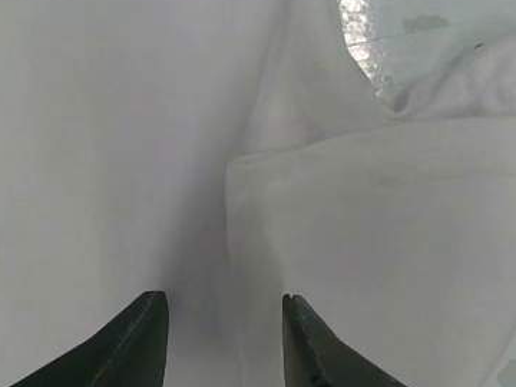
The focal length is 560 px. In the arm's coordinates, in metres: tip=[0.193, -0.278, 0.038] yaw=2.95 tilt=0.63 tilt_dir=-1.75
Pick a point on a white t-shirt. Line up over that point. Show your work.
White t-shirt: pixel (39, 53)
Where the gripper would land: (228, 271)
Offset right in the picture ≈ -0.054 m
Offset up in the picture ≈ 0.065 m
Picture right, in the arm's axes = (cos(yaw), sin(yaw)) = (cos(2.95), sin(2.95)) = (-0.982, 0.190)
Picture up, in the arm's axes = (-sin(yaw), cos(yaw)) = (-0.190, -0.982)
Move = offset right × picture right + offset up × picture up = -0.054 × (-0.982, 0.190) + 0.065 × (-0.190, -0.982) = (0.041, -0.074) m
New position = tip + move = (0.193, -0.278) + (0.041, -0.074) = (0.234, -0.352) m
Distance to move = √(0.041² + (-0.074)²) = 0.085 m
Already lined up (within 0.02 m)? 0.085 ≥ 0.02, so no
